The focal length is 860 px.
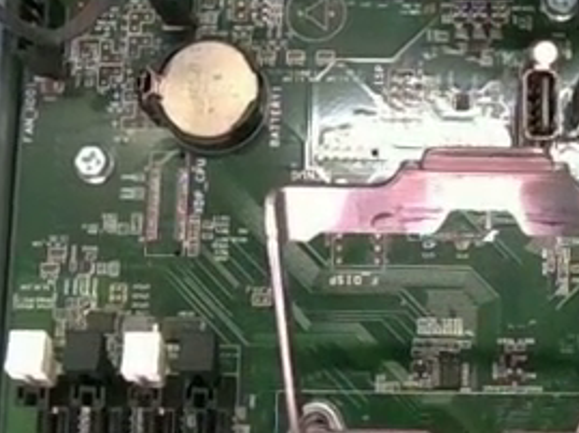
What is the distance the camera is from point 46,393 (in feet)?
0.53

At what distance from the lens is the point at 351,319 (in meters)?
0.17

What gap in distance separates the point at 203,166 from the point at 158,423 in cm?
5.2

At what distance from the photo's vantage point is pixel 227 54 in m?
0.18

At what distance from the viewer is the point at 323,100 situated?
0.18m

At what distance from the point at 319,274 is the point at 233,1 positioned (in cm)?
6.1

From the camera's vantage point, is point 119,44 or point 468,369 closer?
point 468,369

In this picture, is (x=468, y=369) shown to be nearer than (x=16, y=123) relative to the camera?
Yes

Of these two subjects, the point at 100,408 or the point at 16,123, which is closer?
the point at 100,408

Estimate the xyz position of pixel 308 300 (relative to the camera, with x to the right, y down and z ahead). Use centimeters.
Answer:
(0.4, 1.7, 17.0)

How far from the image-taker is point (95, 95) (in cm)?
18.6

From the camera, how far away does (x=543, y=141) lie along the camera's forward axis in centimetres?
16.1

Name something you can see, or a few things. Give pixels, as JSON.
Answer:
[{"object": "cpu cover", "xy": [478, 197]}]

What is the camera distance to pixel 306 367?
0.548 ft

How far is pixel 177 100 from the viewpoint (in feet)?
0.58

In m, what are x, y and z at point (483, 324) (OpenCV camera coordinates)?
(0.038, 0.021, 0.164)

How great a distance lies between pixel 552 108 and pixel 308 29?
0.177 feet
